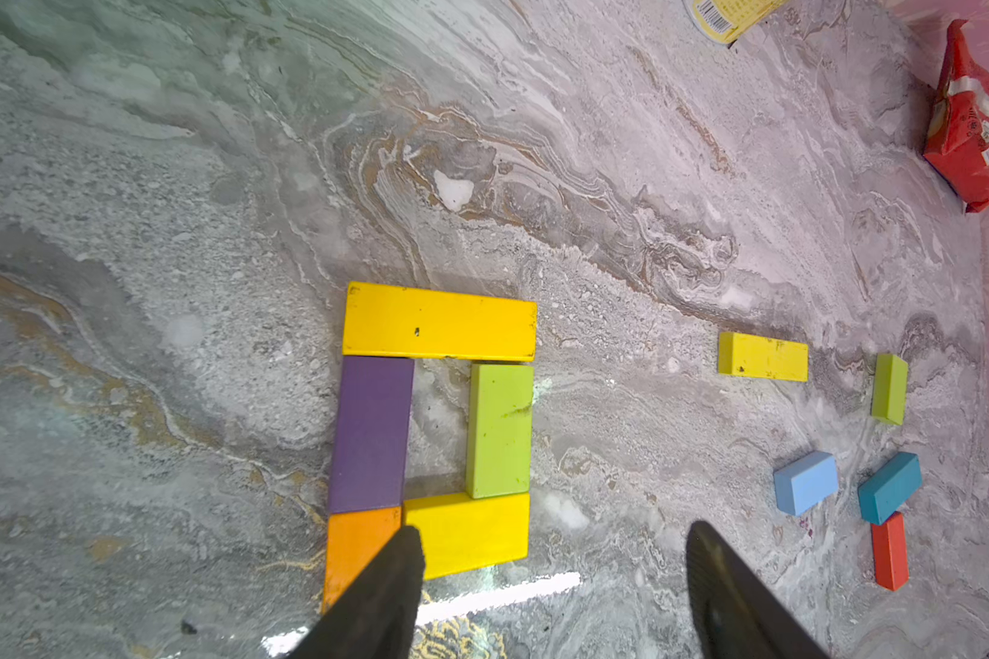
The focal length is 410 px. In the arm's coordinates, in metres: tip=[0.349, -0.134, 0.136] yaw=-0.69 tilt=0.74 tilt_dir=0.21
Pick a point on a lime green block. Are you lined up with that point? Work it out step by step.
Lime green block: pixel (501, 384)
Going straight down, the gripper lands at: (434, 441)
Offset right in the picture ≈ 0.029 m
Offset up in the picture ≈ 0.026 m
Picture right, in the arm's axes = (cos(yaw), sin(yaw)) = (cos(-0.69), sin(-0.69)) = (0.771, -0.637)
Picture up, in the arm's axes = (-sin(yaw), cos(yaw)) = (0.637, 0.771)
Move = offset right × picture right + offset up × picture up = 0.029 × (0.771, -0.637) + 0.026 × (0.637, 0.771) = (0.039, 0.002) m
Target = tip + move = (0.349, -0.134) + (0.039, 0.002) = (0.388, -0.132) m
Length of the move = √(0.039² + 0.002²) = 0.039 m
Lined up (within 0.02 m)? 0.039 ≥ 0.02, so no
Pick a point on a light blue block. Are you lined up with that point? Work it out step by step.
Light blue block: pixel (808, 480)
Going straight down, the gripper lands at: (434, 441)
Offset right in the picture ≈ 0.287 m
Offset up in the picture ≈ -0.057 m
Picture right, in the arm's axes = (cos(yaw), sin(yaw)) = (cos(-0.69), sin(-0.69)) = (0.771, -0.637)
Picture up, in the arm's axes = (-sin(yaw), cos(yaw)) = (0.637, 0.771)
Move = offset right × picture right + offset up × picture up = 0.287 × (0.771, -0.637) + (-0.057) × (0.637, 0.771) = (0.185, -0.227) m
Target = tip + move = (0.349, -0.134) + (0.185, -0.227) = (0.534, -0.361) m
Length of the move = √(0.185² + (-0.227)²) = 0.293 m
Lined up (within 0.02 m)? 0.293 ≥ 0.02, so no
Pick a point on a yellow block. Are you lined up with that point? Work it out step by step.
Yellow block: pixel (400, 321)
Going straight down, the gripper lands at: (434, 441)
Offset right in the picture ≈ -0.020 m
Offset up in the picture ≈ 0.054 m
Picture right, in the arm's axes = (cos(yaw), sin(yaw)) = (cos(-0.69), sin(-0.69)) = (0.771, -0.637)
Picture up, in the arm's axes = (-sin(yaw), cos(yaw)) = (0.637, 0.771)
Move = offset right × picture right + offset up × picture up = -0.020 × (0.771, -0.637) + 0.054 × (0.637, 0.771) = (0.019, 0.054) m
Target = tip + move = (0.349, -0.134) + (0.019, 0.054) = (0.368, -0.080) m
Length of the move = √(0.019² + 0.054²) = 0.057 m
Lined up (within 0.02 m)? 0.057 ≥ 0.02, so no
